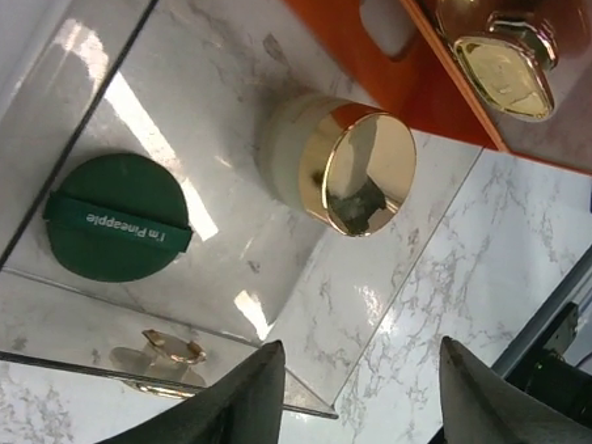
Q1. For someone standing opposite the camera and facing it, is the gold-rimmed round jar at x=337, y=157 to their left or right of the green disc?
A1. left

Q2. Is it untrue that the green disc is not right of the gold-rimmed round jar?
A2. no

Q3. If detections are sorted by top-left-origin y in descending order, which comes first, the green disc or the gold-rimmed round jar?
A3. the green disc

